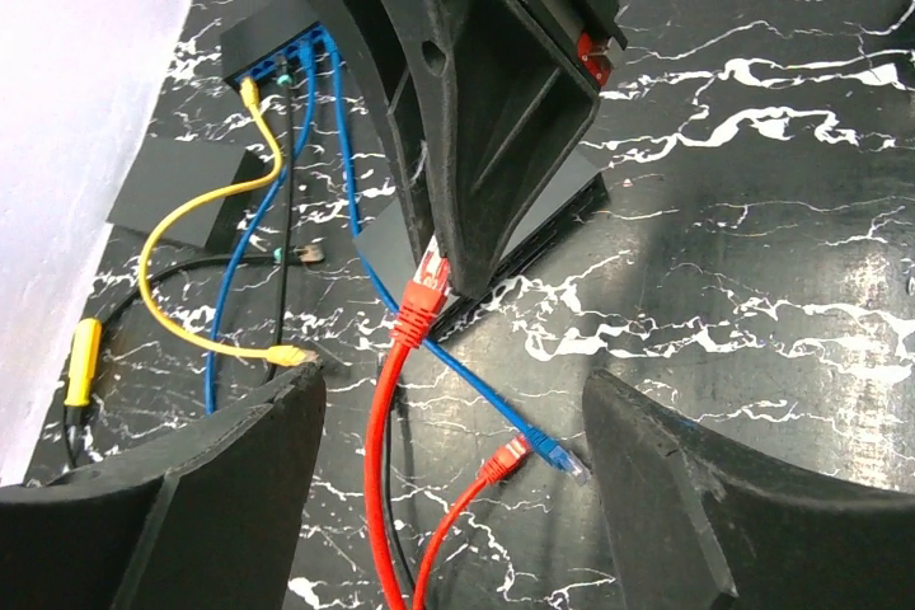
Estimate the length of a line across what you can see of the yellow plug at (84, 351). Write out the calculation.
Real span: about 8.4 cm
Edge pixels: (76, 406), (90, 318)
Span in the image = sqrt((90 - 76)^2 + (406 - 318)^2) = 89 px
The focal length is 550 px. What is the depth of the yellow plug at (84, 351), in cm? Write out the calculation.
Distance = focal length * real span / span in the image = 550 * 8.4 / 89 = 51.9 cm
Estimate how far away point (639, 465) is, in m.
0.10
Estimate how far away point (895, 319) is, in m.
0.28
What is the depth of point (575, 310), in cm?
35.4
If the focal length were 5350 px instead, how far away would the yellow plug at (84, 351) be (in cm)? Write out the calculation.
Distance = focal length * real span / span in the image = 5350 * 8.4 / 89 = 504.9 cm
